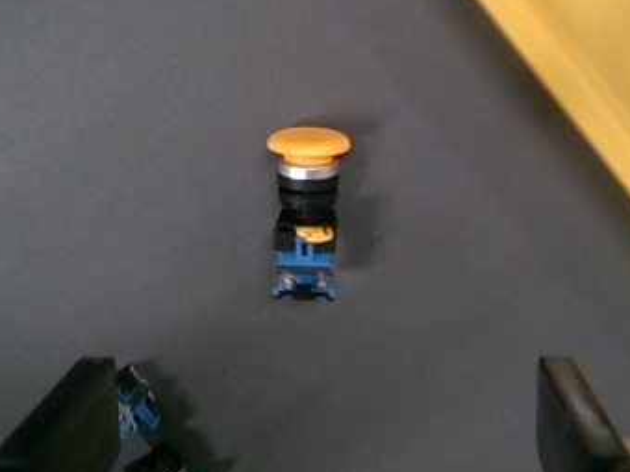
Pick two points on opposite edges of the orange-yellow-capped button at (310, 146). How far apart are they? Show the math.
Actual size ≈ 3.8 cm
Edge pixels: (267, 146), (349, 146)
Size in pixels = 349 - 267 = 82 px
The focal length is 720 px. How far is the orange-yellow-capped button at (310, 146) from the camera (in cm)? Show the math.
Distance from the camera = focal length × actual size / size in pixels = 720 × 3.8 / 82 = 33.4 cm
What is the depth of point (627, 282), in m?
0.376
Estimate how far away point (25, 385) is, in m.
0.390
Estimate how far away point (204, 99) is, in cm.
35.6
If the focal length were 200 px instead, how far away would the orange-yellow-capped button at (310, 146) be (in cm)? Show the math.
Distance from the camera = focal length × actual size / size in pixels = 200 × 3.8 / 82 = 9.3 cm
